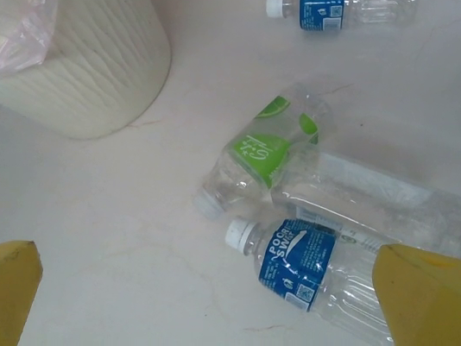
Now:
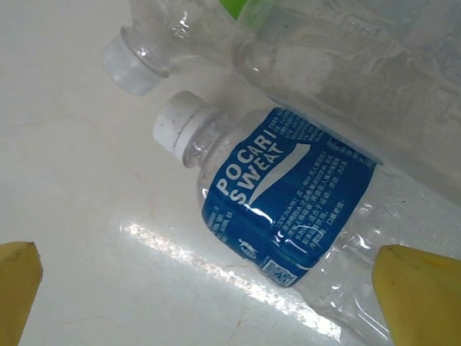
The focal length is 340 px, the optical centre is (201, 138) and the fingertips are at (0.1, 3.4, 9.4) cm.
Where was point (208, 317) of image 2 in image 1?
out of view
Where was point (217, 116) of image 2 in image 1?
[258, 225]
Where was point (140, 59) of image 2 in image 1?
[215, 200]
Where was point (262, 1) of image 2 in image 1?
[281, 170]
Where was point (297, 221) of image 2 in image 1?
[309, 260]
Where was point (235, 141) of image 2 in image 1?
[272, 232]
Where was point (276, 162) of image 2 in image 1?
[294, 237]
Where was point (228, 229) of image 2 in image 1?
[276, 275]
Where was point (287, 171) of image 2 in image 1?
[299, 239]
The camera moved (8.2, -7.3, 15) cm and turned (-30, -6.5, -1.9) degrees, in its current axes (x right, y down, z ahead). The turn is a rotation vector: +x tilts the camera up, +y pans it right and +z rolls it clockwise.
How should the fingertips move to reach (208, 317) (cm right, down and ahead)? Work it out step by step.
Match in image 1: out of view, so can't triangulate
Depth by eye ≈ 20.3 cm
Right of the camera = (x - centre x) * depth / focal length = (208 - 201) * 20.3 / 340 = 0.4 cm
Down from the camera = (y - centre y) * depth / focal length = (317 - 138) * 20.3 / 340 = 10.7 cm
Offset = (right, down, depth) - fingertips = (0.4, 10.7, 20.3) - (0.1, 3.4, 9.4) = (0.3, 7.3, 10.9) cm
Between the fingers? no
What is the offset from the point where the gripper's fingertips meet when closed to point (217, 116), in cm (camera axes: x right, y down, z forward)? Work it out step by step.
Match in image 1: (258, 225)
Lens distortion: small
With the camera's turn undone = (258, 225) rotated by (30, 6.5, 1.9) degrees = (300, 45)
Parallax in x = 300 - 217 = 83 px
Pixels from centre = 300 - 201 = 99 px
Depth = (focal length * move right - pixels from centre * move ahead) / parallax = (340 * 8.2 - 99 * 15) / 83 = (2788 - 1485) / 83 = 1303 / 83 = 15.7 cm
Right of the camera = (x - centre x) * depth / focal length = (217 - 201) * 15.7 / 340 = 0.7 cm
Down from the camera = (y - centre y) * depth / focal length = (116 - 138) * 15.7 / 340 = -1.0 cm
Offset = (right, down, depth) - fingertips = (0.7, -1.0, 15.7) - (0.1, 3.4, 9.4) = (0.6, -4.4, 6.3) cm
Between the fingers? no
